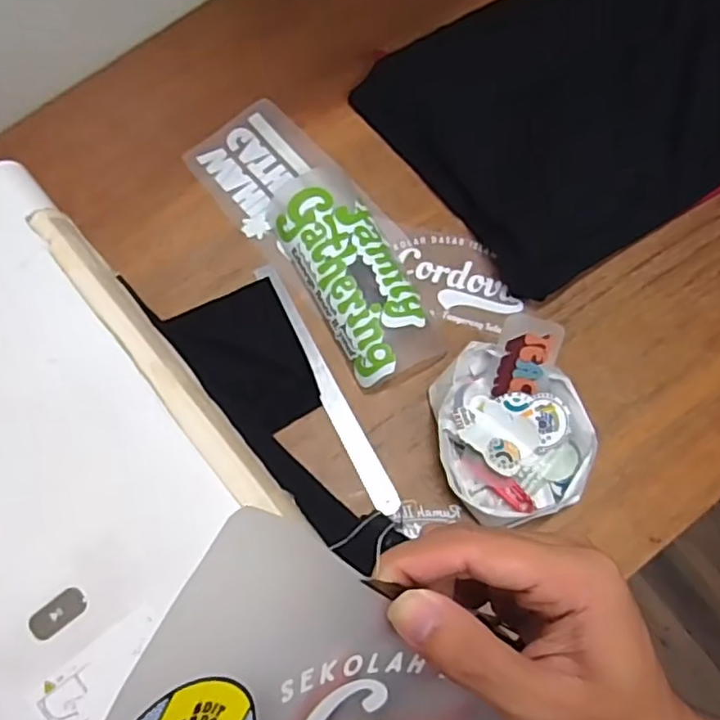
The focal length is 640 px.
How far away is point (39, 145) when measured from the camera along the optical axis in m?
0.841

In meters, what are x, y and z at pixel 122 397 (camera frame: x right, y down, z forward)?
(-0.210, 0.036, 0.564)

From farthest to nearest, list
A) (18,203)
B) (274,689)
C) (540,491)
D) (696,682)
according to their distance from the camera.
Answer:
(696,682)
(540,491)
(18,203)
(274,689)

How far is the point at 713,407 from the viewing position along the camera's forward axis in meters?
0.761

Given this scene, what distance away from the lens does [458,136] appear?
2.726ft

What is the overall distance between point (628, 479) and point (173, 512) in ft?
1.648

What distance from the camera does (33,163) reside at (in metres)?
0.826

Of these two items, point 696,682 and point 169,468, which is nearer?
point 169,468

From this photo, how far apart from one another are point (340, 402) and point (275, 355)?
9.6 cm

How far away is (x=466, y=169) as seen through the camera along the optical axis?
2.699ft

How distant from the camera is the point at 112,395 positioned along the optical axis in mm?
564

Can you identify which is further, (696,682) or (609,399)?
(696,682)

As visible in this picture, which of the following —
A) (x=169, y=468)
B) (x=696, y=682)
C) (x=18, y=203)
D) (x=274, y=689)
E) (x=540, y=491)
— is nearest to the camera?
(x=274, y=689)

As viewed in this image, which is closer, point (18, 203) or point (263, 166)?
point (18, 203)

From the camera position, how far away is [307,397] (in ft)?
2.436

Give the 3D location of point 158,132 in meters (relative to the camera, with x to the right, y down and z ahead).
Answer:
(-0.254, -0.278, 0.854)

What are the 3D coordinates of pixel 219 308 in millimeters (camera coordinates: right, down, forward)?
(-169, -56, 782)

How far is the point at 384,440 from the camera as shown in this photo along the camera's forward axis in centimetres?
72.7

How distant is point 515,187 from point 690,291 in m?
0.246

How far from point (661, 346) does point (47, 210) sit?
677mm

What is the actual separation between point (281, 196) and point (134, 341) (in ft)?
1.063

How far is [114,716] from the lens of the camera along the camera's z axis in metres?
0.137

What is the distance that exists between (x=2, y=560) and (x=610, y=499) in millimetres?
619
